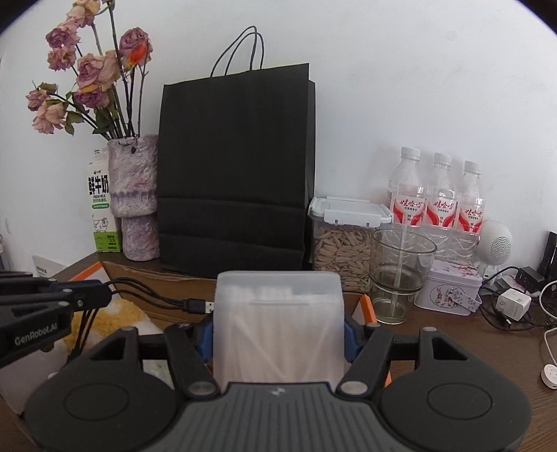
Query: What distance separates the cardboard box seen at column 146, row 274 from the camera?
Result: Around 28.1 centimeters.
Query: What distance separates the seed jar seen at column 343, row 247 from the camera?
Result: Around 36.0 centimeters.
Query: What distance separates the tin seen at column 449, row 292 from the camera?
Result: Around 31.6 centimeters.
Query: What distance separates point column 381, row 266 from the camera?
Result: Around 31.1 centimeters.
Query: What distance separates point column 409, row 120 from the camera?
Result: Around 36.7 centimeters.
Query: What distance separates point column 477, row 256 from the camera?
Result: Around 37.3 centimeters.
